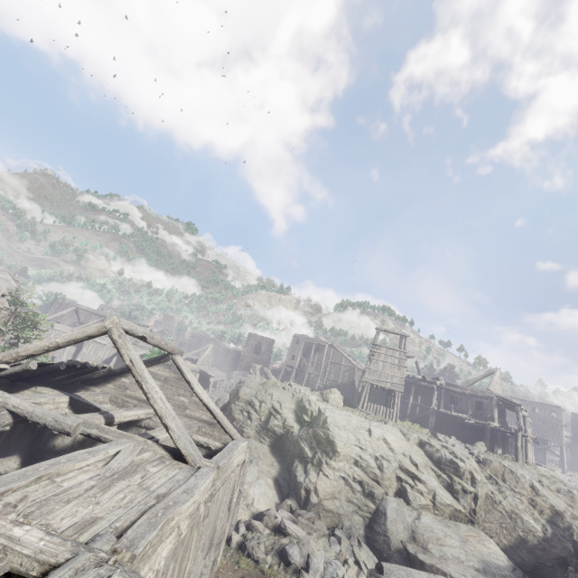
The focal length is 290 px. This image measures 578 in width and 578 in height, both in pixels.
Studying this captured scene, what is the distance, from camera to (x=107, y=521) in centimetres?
477

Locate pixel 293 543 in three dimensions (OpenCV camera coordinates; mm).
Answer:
(222, 11388, 12945)

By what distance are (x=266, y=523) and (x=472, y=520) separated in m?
13.3

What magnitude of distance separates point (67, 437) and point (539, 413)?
220 feet

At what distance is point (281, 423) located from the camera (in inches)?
830

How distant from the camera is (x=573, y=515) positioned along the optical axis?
20719 mm

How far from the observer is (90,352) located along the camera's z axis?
119 ft

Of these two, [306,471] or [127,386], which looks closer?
[127,386]

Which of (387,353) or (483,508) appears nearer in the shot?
(483,508)

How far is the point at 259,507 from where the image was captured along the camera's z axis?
51.4 feet

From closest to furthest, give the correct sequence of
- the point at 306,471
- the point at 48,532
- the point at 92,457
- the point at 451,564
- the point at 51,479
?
the point at 48,532 < the point at 51,479 < the point at 92,457 < the point at 451,564 < the point at 306,471

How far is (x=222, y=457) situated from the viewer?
9219mm

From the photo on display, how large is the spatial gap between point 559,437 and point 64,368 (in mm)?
68168

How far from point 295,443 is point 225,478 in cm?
1164

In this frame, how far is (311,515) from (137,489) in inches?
510

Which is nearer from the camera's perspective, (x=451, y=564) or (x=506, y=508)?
(x=451, y=564)

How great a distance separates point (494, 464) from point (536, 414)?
140 ft

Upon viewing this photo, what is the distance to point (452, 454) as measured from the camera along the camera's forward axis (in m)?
19.6

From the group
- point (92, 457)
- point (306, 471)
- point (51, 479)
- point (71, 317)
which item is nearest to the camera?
point (51, 479)

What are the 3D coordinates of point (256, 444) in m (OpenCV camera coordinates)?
(-2.32, 11.29, 20.94)

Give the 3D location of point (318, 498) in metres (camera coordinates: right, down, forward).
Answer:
(1.64, 11.74, 16.16)

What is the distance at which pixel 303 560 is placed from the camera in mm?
12625

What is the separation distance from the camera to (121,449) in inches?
302
